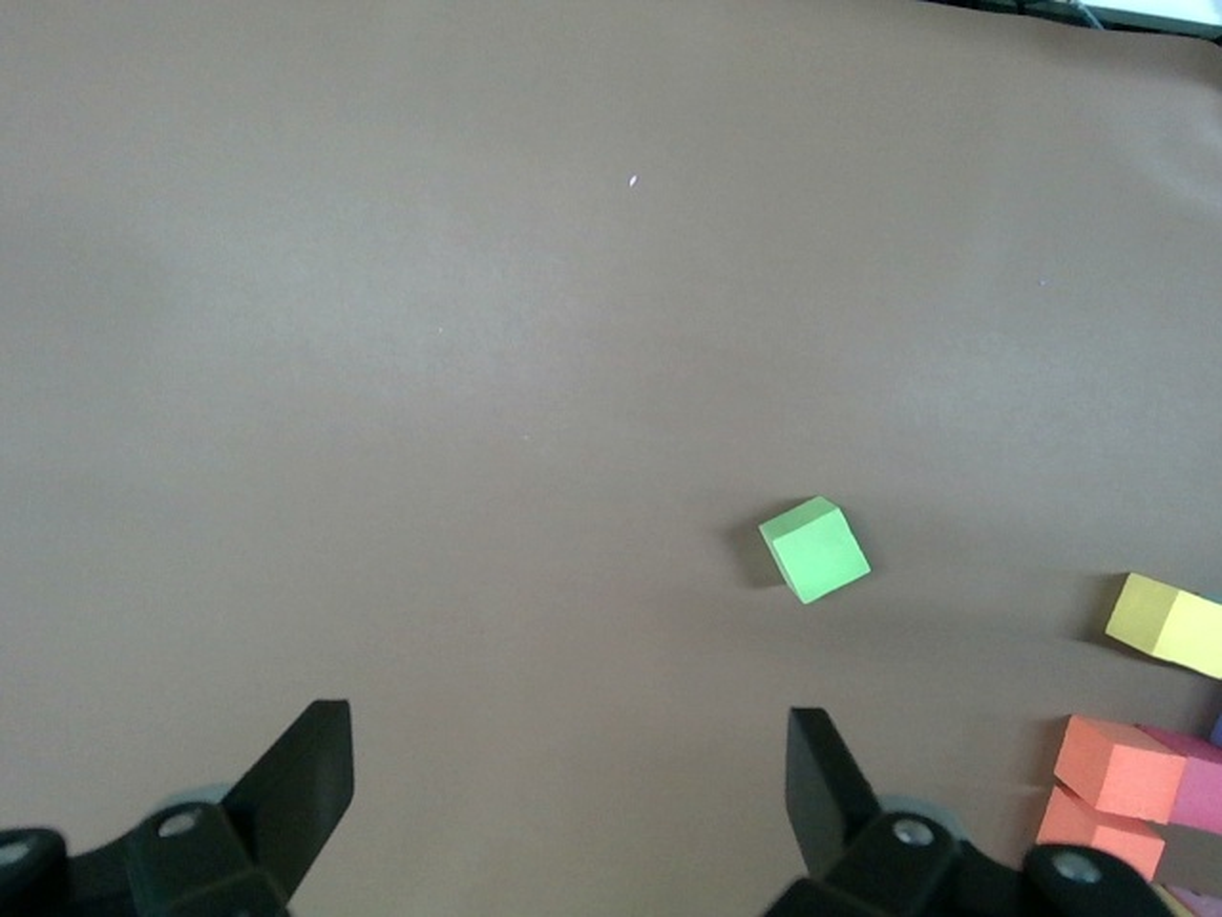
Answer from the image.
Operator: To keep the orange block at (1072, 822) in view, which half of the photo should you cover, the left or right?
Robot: Left.
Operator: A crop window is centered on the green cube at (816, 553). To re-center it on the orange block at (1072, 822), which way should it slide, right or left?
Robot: Right.
